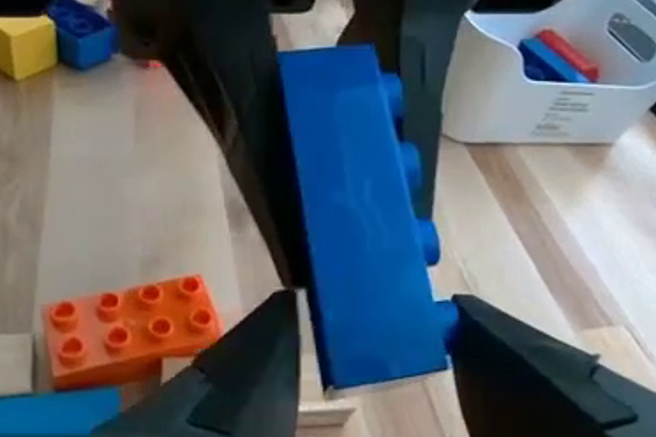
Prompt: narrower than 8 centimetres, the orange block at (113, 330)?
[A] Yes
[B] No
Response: A

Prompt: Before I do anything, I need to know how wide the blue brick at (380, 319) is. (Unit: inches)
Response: 0.8 inches.

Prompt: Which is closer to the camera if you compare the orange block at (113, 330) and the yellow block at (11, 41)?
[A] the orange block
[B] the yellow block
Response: A

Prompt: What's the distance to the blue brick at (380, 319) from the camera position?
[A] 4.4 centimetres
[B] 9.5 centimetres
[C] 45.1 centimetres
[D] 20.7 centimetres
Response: B

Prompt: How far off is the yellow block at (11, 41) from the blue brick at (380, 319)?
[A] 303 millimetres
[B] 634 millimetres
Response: A

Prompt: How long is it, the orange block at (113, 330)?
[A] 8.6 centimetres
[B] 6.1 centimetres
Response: B

